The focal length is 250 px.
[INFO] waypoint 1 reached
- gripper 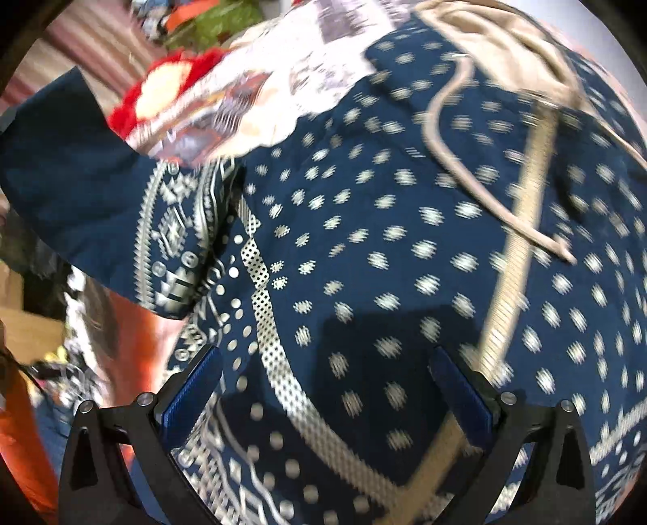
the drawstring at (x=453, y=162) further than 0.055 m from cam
Yes.
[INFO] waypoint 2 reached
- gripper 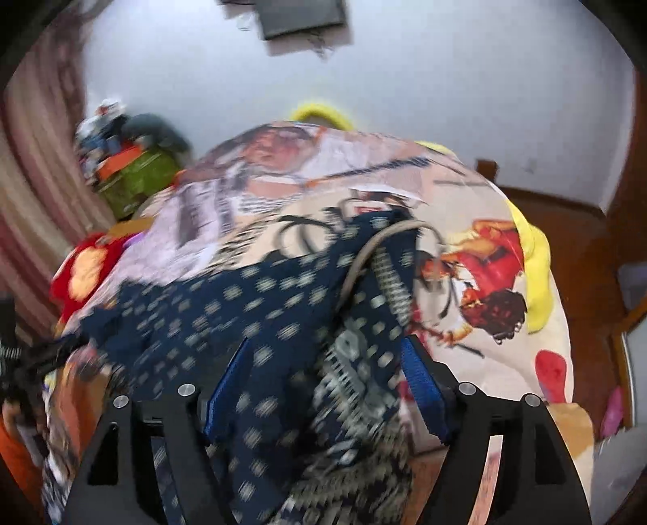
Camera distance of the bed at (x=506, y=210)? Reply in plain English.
The photo places the bed at (x=506, y=210) at a depth of 0.294 m.
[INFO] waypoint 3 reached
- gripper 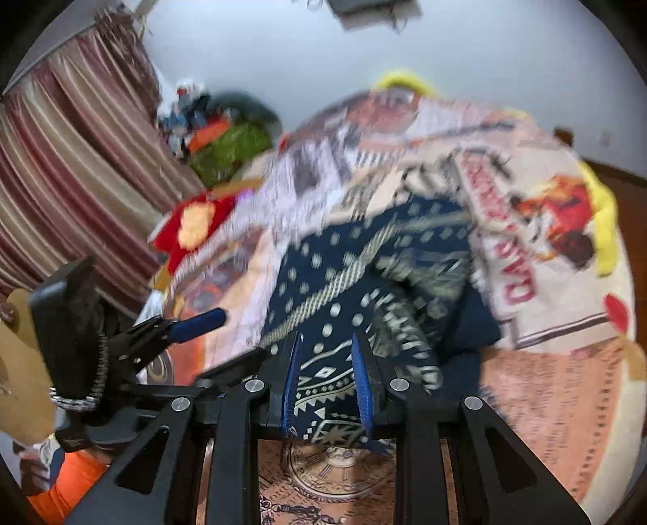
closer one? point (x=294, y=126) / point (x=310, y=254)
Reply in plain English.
Of point (x=294, y=126) and point (x=310, y=254), nearest the camera position is point (x=310, y=254).
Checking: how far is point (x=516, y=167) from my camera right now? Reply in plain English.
Point (x=516, y=167) appears at a camera distance of 0.288 m.
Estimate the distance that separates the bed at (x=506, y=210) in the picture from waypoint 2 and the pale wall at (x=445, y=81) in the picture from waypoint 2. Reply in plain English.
The direct distance between the bed at (x=506, y=210) in the picture from waypoint 2 and the pale wall at (x=445, y=81) in the picture from waypoint 2 works out to 1.030 m.
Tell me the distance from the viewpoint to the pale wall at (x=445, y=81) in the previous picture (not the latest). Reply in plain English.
The camera is separated from the pale wall at (x=445, y=81) in the previous picture (not the latest) by 0.824 m.
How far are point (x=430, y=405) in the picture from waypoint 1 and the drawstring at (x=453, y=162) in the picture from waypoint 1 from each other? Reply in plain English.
The estimated distance from the drawstring at (x=453, y=162) in the picture from waypoint 1 to point (x=430, y=405) in the picture from waypoint 1 is 0.124 m.
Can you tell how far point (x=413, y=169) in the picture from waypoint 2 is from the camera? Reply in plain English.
In camera coordinates, point (x=413, y=169) in the picture from waypoint 2 has a depth of 0.386 m.
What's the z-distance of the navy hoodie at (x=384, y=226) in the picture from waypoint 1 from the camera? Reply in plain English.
The distance from the camera to the navy hoodie at (x=384, y=226) in the picture from waypoint 1 is 0.135 m.
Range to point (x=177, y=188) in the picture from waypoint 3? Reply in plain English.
Point (x=177, y=188) in the picture from waypoint 3 sits 1.517 m from the camera.
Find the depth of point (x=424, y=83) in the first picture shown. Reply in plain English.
Measured from the camera, point (x=424, y=83) in the first picture shown is 0.113 m away.
